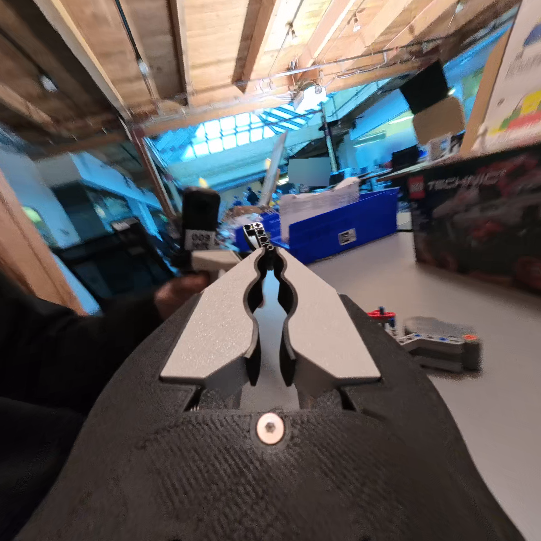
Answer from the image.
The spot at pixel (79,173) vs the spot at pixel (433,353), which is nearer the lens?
The spot at pixel (433,353).

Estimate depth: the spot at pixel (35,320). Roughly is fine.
Roughly 30 cm.

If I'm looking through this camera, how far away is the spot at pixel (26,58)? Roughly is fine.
Roughly 286 cm.

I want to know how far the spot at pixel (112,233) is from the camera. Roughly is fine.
Roughly 107 cm.

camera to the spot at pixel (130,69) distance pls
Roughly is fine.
Roughly 358 cm.

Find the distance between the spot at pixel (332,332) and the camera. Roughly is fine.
Roughly 8 cm.

